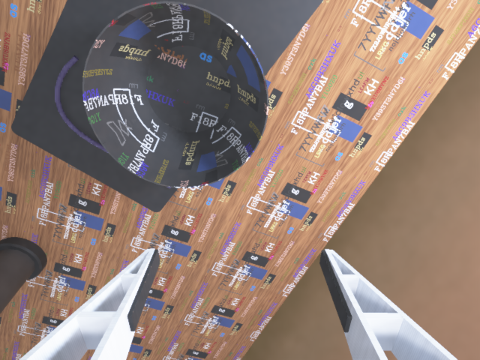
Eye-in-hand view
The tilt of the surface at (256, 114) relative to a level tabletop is 75°.
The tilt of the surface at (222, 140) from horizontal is 60°.
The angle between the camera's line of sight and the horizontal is 63°.
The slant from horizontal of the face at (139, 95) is 52°.
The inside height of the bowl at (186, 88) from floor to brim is 0.103 m.
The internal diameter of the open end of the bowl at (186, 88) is 0.198 m.
